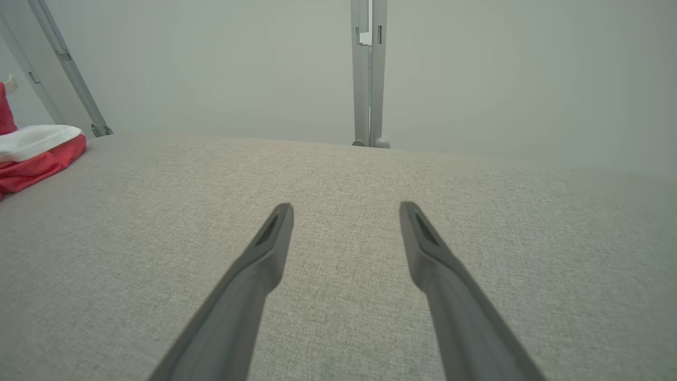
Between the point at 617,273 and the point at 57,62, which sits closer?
the point at 617,273

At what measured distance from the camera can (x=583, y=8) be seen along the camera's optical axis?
16.97 inches

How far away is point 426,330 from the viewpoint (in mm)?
171

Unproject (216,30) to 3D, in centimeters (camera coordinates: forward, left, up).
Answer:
(62.1, 29.1, 38.2)

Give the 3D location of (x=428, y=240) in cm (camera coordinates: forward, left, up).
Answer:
(8.7, -2.9, -1.6)

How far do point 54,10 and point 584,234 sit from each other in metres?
1.249

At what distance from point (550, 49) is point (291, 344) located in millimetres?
633

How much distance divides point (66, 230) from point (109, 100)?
0.792 m

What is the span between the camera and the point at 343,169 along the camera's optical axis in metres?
0.333

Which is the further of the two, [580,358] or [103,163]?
[103,163]

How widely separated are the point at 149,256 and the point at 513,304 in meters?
0.292

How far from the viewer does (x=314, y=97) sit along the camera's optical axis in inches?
25.81

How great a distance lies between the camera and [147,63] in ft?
2.354

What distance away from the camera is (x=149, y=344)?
172mm

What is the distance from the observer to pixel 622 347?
15.5 centimetres

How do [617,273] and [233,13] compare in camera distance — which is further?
[233,13]

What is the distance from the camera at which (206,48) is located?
653 millimetres
